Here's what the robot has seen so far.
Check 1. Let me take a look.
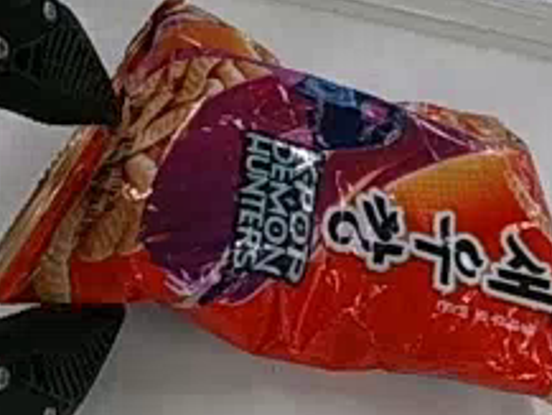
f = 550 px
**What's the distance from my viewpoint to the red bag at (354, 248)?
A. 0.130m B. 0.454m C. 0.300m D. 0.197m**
D

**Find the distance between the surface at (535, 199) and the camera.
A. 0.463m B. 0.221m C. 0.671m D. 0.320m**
B

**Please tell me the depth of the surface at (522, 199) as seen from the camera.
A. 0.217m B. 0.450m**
A

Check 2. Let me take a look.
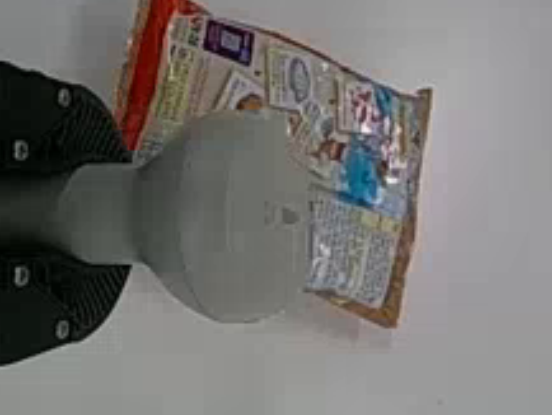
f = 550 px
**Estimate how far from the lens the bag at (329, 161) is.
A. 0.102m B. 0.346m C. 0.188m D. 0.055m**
B

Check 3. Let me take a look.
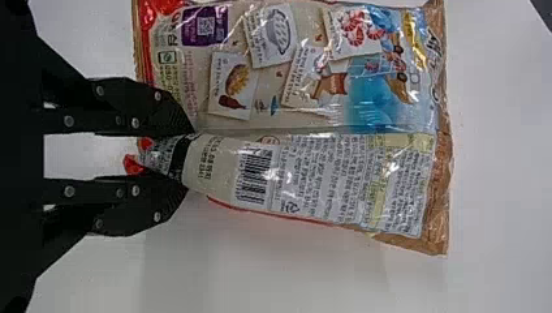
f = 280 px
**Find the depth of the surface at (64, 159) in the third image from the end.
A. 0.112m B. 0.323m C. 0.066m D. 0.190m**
D

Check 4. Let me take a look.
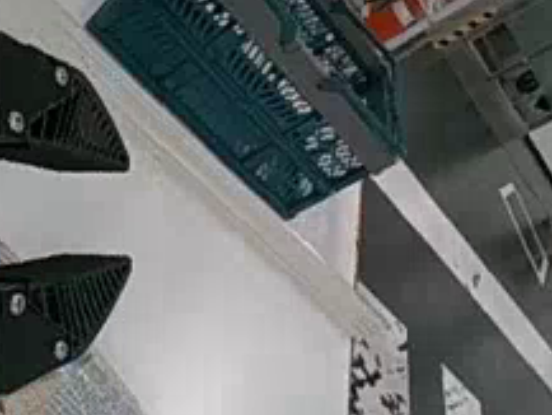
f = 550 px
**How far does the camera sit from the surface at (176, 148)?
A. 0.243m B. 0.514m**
B

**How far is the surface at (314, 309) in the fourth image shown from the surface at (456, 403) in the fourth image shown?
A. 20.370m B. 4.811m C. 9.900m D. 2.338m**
D

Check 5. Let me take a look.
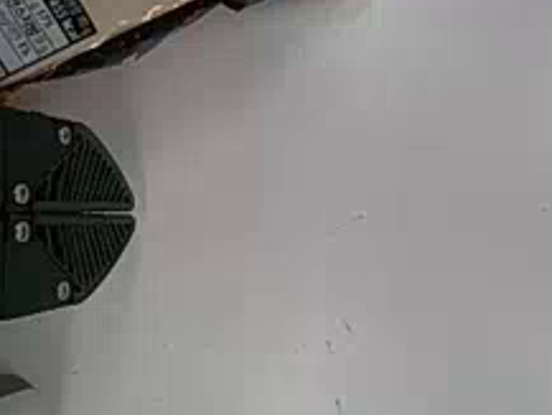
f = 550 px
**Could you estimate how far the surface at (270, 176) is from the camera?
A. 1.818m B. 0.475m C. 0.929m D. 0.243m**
D

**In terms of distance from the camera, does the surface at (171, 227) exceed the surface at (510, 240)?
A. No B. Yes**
A

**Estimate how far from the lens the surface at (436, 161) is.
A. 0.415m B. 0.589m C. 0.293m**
C

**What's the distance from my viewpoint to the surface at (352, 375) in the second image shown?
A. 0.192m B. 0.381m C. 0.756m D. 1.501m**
B

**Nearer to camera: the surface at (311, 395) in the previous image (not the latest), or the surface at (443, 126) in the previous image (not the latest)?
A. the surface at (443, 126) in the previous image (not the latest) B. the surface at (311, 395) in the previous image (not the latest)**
B

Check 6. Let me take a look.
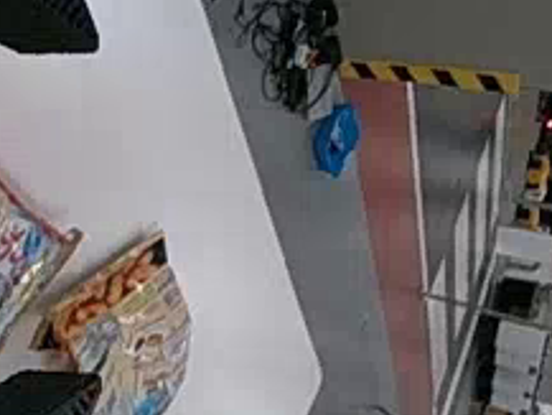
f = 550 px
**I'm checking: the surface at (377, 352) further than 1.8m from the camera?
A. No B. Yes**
B

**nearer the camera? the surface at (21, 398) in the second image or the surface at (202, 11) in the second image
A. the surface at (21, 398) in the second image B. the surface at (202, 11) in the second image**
A

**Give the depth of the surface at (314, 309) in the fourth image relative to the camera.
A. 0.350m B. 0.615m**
B

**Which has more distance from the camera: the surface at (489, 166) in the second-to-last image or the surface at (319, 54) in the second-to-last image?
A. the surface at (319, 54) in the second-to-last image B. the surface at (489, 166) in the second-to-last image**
B

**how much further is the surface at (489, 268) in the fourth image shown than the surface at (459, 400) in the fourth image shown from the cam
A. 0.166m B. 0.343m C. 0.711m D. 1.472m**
D

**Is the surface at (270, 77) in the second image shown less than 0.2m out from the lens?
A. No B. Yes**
A

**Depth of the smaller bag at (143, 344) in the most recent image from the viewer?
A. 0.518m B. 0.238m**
A

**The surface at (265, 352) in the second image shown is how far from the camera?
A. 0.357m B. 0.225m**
A

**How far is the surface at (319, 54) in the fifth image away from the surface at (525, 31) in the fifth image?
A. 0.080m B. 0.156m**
B

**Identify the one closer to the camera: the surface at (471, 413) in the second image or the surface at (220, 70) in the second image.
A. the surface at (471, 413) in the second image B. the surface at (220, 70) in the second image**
B

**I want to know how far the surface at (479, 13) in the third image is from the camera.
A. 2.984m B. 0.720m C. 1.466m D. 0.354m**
D

